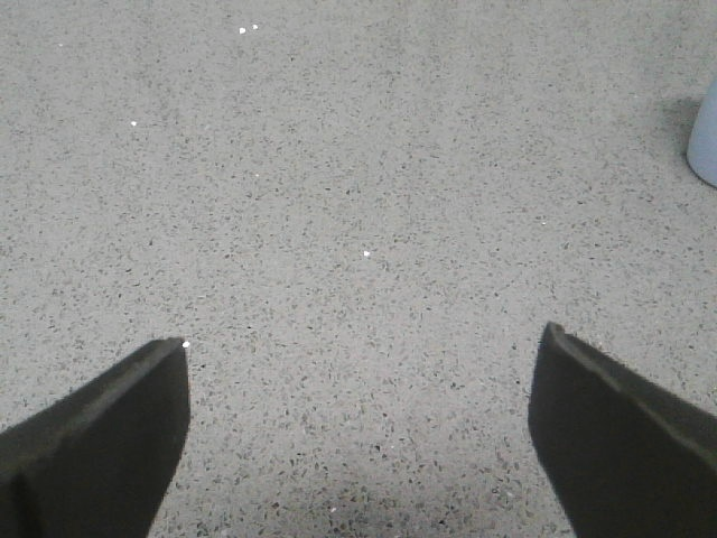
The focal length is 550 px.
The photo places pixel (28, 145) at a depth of 38.8 centimetres.
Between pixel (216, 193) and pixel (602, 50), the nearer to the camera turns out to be pixel (216, 193).
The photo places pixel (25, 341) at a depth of 30.0 centimetres.
